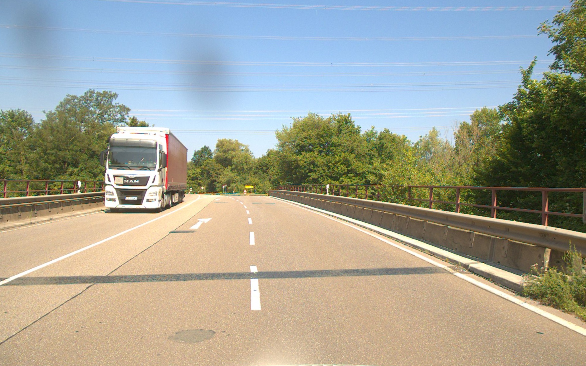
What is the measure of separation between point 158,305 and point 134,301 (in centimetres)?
42

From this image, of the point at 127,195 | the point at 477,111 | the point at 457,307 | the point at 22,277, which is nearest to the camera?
the point at 457,307

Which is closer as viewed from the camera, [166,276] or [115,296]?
[115,296]

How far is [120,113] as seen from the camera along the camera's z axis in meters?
61.6

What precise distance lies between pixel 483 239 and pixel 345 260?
2609 millimetres

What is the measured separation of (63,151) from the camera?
57.1m

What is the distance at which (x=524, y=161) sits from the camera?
13.8 meters

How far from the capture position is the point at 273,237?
1342cm

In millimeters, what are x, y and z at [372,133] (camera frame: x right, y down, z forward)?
(10584, -6251, 67175)

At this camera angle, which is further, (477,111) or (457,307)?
(477,111)

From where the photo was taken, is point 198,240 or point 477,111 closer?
point 198,240

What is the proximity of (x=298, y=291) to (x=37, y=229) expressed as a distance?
455 inches

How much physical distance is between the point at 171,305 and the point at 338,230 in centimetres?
961

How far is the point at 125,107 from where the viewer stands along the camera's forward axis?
61.5m

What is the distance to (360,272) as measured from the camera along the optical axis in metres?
8.39

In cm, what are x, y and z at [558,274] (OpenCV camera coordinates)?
(346, 115, 655)

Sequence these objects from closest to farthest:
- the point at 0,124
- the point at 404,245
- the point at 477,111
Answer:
1. the point at 404,245
2. the point at 0,124
3. the point at 477,111

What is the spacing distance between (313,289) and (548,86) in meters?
9.17

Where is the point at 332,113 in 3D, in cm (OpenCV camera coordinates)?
(520, -868, 6637)

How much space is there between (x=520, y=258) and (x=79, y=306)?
257 inches

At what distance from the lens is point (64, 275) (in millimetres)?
8086

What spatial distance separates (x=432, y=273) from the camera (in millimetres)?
8245

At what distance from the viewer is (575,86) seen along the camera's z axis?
12.1 metres
